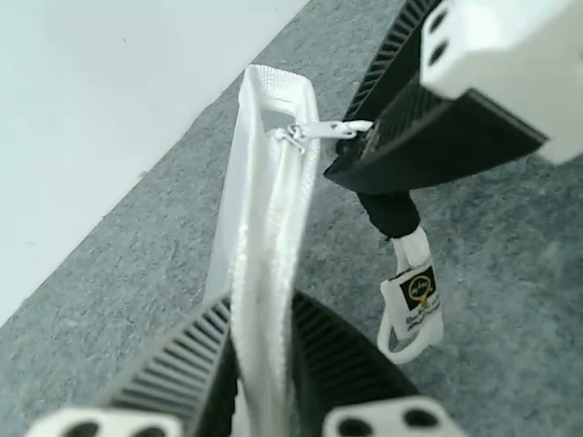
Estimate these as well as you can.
Please report the distance between the lens and pixel (x=478, y=340).
=> 21.7cm or so.
I'm checking: pixel (x=477, y=197) further than 10cm from the camera? Write 1 for yes and 0 for no.
=> 1
Is distance camera to pixel (x=349, y=228) smaller than 20cm? Write 1 for yes and 0 for no.
=> 0
how far away is pixel (x=39, y=287) from the camera in this shot
=> 47.8cm.
Tell me how far into the scene pixel (x=11, y=82) sits, measured from the camera.
=> Somewhere near 41.1cm.
How distant is pixel (x=11, y=82) from pixel (x=39, y=287)?
=> That's roughly 22.6cm.
Camera distance of pixel (x=259, y=332)?
=> It's 11.0cm away.
What's the z-distance of pixel (x=409, y=102) from the camera?
=> That's 9.5cm.
